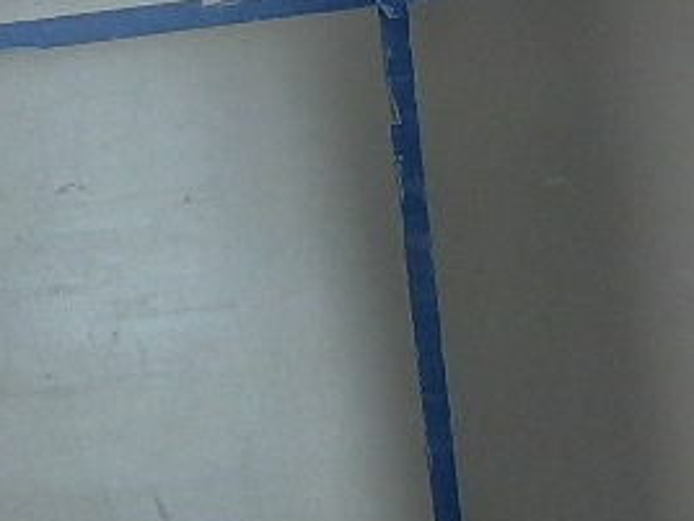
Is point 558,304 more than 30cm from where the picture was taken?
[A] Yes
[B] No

A

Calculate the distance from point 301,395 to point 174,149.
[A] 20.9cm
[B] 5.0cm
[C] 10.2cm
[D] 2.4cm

C

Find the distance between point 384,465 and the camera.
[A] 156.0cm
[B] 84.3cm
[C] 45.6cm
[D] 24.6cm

C

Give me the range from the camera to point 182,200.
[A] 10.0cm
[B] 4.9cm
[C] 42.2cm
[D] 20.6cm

C

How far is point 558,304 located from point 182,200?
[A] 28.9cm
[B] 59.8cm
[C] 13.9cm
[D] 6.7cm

C

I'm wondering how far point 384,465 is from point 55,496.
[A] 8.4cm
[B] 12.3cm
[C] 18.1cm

B

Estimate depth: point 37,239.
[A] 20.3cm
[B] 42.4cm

B

